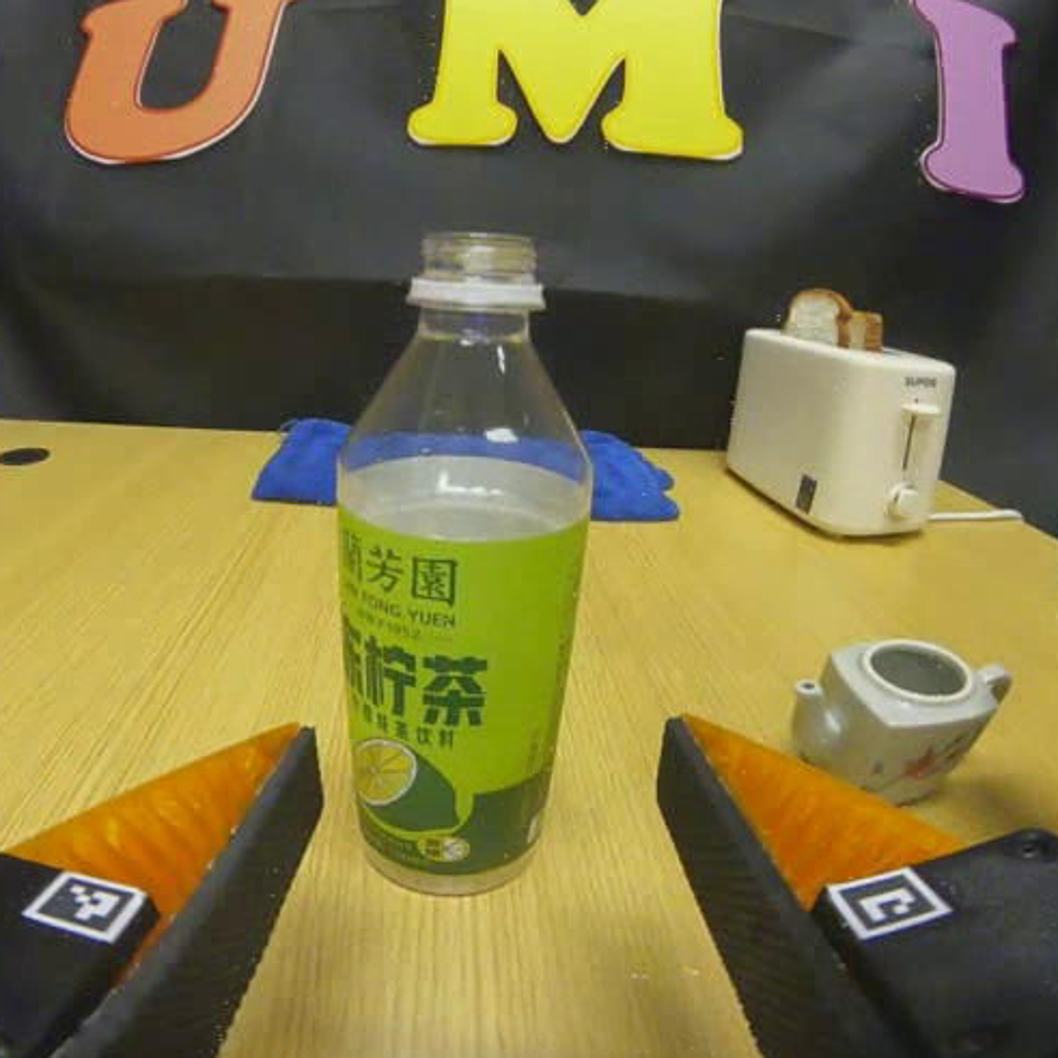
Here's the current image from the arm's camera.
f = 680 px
> Does the white toaster fail to be farther from the camera than the uncapped bottle seen at (462, 617)?
no
> Which way should a wrist camera swing, left or right, to re-center its view from the white toaster to the uncapped bottle seen at (462, 617)?
left
> If a finger tracing straight across the picture must touch the white toaster before the uncapped bottle seen at (462, 617), does it start from the right or left?
right
